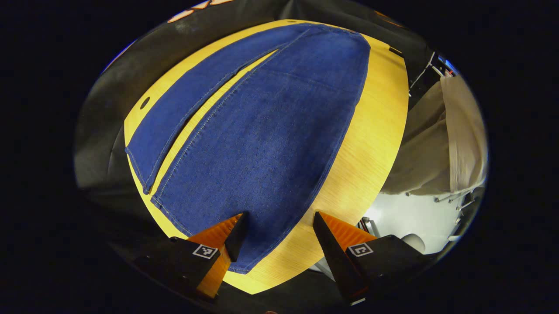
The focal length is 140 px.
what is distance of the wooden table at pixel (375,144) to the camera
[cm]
Around 16.4 centimeters.
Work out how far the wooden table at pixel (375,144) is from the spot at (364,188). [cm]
Around 7.4 centimeters.
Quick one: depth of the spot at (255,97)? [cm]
About 19.6 centimeters from the camera.
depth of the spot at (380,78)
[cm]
18.3 centimeters.
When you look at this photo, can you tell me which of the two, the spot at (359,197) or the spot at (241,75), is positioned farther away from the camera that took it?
Probably the spot at (241,75).
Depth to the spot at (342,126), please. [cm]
Around 17.3 centimeters.
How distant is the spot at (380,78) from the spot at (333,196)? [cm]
Roughly 28.4 centimeters.
